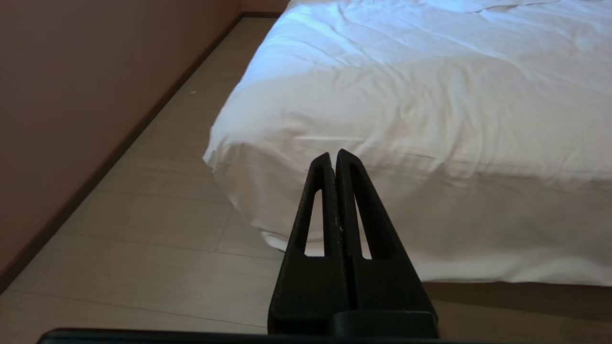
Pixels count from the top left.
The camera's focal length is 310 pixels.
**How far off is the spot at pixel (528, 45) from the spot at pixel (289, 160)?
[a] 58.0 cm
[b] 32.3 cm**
a

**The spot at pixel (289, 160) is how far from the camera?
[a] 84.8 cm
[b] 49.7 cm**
b

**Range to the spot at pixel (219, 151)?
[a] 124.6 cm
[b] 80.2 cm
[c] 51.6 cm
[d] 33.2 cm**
c

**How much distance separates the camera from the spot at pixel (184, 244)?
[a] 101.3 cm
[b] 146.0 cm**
a

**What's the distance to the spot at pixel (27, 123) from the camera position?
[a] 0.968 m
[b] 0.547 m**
a

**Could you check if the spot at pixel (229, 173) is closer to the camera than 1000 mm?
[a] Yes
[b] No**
a

